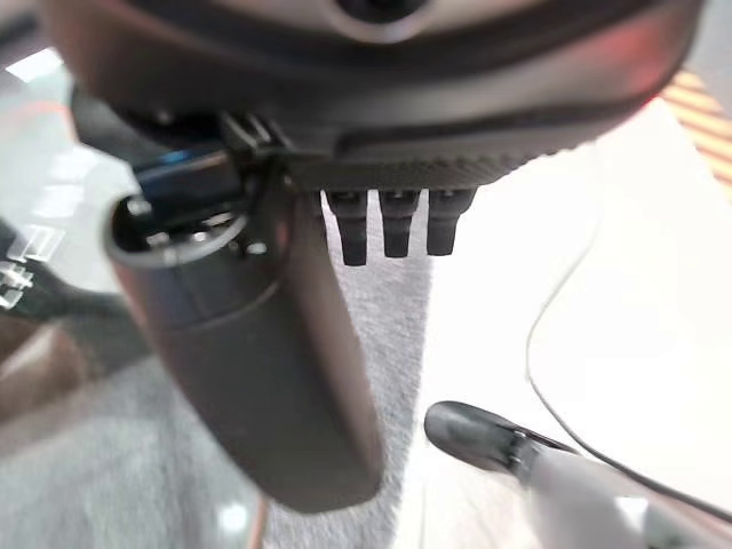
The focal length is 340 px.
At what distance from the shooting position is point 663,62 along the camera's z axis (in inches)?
1.69

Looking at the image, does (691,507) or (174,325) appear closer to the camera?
(174,325)

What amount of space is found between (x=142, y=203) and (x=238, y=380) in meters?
0.034

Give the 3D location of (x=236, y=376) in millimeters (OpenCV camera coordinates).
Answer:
(-24, 17, 64)

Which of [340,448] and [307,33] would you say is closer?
[307,33]

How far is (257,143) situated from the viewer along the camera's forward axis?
53 mm

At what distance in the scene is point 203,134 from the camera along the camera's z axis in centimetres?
5.3

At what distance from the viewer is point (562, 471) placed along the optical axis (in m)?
0.299

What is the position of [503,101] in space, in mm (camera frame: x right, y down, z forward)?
(18, -24, 45)

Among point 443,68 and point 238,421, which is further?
point 238,421

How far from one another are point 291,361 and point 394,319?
0.401 meters

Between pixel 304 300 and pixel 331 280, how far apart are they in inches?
0.45

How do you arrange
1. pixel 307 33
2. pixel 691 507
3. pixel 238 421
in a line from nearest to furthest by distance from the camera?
1. pixel 307 33
2. pixel 238 421
3. pixel 691 507

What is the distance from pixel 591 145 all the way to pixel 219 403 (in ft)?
2.232

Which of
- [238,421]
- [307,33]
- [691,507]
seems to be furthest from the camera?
[691,507]

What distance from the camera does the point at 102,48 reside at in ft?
0.138

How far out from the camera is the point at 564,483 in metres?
0.283

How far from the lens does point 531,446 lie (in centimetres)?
37.6

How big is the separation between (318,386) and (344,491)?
44 mm

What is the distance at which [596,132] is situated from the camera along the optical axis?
5.0 cm

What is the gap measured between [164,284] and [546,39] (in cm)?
5.9

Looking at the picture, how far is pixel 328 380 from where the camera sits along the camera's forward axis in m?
0.073

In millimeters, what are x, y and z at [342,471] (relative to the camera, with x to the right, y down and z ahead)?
(-6, 49, 90)
